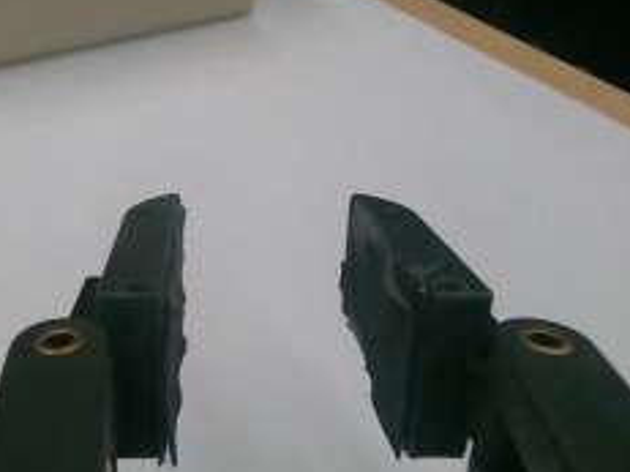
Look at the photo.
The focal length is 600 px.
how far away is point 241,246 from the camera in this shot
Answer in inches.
9.7in
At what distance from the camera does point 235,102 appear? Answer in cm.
32.5cm
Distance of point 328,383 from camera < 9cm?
no
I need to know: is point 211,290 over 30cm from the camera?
no
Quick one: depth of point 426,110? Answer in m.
0.362m
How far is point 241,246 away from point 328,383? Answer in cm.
6.8cm
